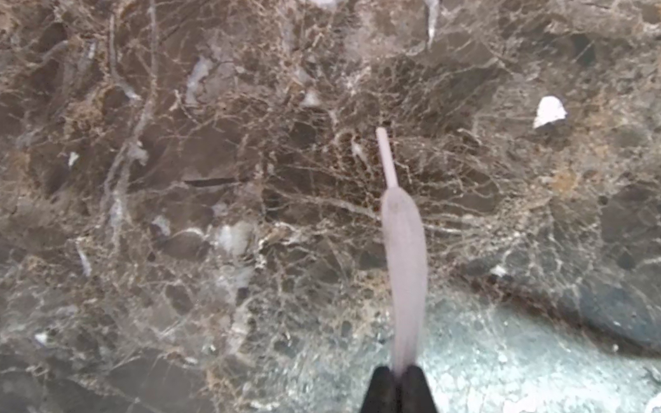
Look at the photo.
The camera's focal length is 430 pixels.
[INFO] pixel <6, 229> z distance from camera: 167 millimetres
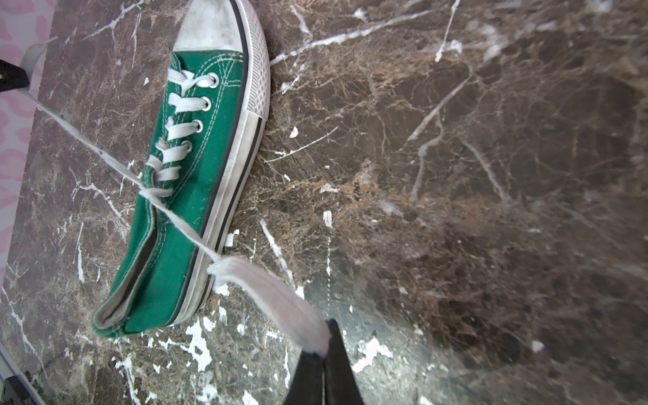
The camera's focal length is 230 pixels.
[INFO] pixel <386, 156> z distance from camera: 144 millimetres
